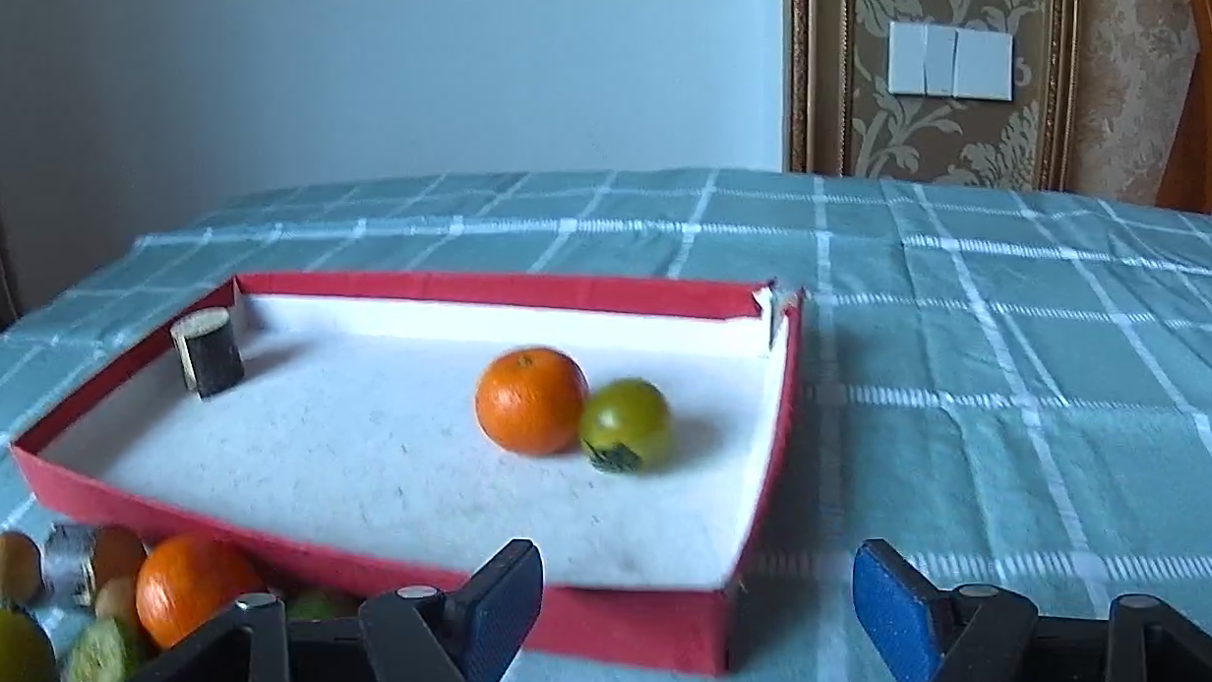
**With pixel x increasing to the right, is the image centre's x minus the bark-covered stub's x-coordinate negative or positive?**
Positive

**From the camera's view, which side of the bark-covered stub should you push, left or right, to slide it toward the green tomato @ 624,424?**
Left

